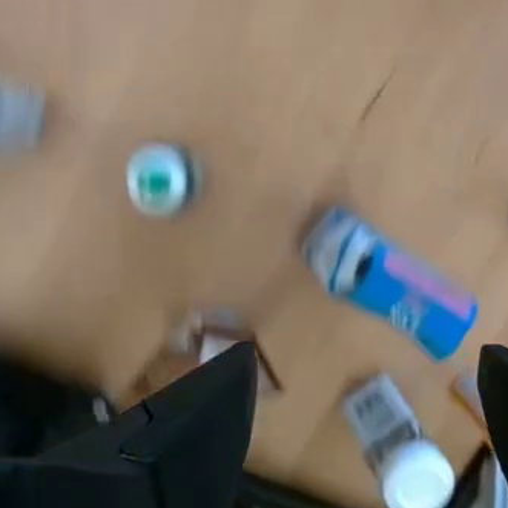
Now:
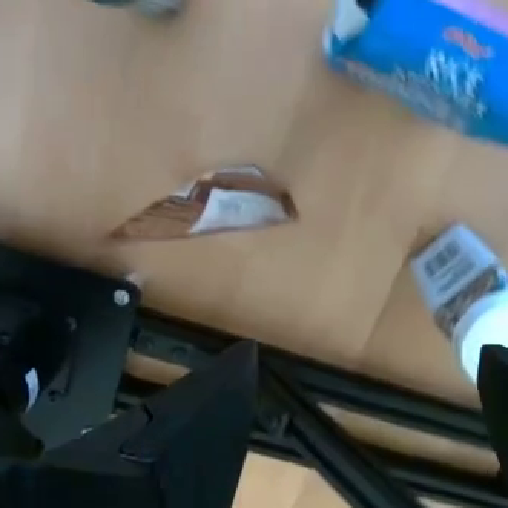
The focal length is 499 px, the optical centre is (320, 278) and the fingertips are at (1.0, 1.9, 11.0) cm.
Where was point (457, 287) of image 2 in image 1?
[382, 432]
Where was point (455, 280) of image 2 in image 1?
[380, 426]
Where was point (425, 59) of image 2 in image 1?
[390, 307]
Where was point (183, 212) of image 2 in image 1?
[187, 363]
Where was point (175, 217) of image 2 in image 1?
[181, 367]
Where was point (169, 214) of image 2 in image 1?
[172, 365]
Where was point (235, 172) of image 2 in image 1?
[221, 325]
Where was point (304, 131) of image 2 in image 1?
[275, 290]
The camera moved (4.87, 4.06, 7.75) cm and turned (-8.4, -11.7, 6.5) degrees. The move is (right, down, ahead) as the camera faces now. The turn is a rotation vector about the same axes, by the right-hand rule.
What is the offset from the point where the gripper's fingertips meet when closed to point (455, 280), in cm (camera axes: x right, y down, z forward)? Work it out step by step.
Same point in image 1: (380, 426)
Lens distortion: small
Corrected for the turn = (380, 426) rotated by (8.4, 11.7, -6.5) degrees = (497, 341)
Parallax in y = 341 − 280 = 61 px
Pixels from centre = 341 − 278 = 63 px
Depth = (focal length × move down − pixels from centre × move ahead) / parallax = (499 × 4.06 − 63 × 7.75) / 61 = (2025.94 − 488.25) / 61 = 1537.69 / 61 = 25.2 cm
Right of the camera = (x − centre x) × depth / focal length = (455 − 320) × 25.2 / 499 = 6.8 cm
Down from the camera = (y − centre y) × depth / focal length = (280 − 278) × 25.2 / 499 = 0.1 cm
Offset = (right, down, depth) − fingertips = (6.8, 0.1, 25.2) − (1.0, 1.9, 11.0) = (5.8, -1.8, 14.2) cm
Between the fingers? no
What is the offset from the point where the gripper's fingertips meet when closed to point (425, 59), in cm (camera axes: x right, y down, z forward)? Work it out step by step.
Same point in image 1: (390, 307)
Lens distortion: small
Corrected for the turn = (390, 307) rotated by (8.4, 11.7, -6.5) degrees = (498, 219)
Parallax in y = 219 − 59 = 160 px
Pixels from centre = 219 − 278 = -59 px
Depth = (focal length × move down − pixels from centre × move ahead) / parallax = (499 × 4.06 − (-59) × 7.75) / 160 = (2025.94 − (-457.25)) / 160 = 2483.19 / 160 = 15.5 cm
Right of the camera = (x − centre x) × depth / focal length = (425 − 320) × 15.5 / 499 = 3.3 cm
Down from the camera = (y − centre y) × depth / focal length = (59 − 278) × 15.5 / 499 = -6.8 cm
Offset = (right, down, depth) − fingertips = (3.3, -6.8, 15.5) − (1.0, 1.9, 11.0) = (2.3, -8.7, 4.5) cm
Between the fingers? no
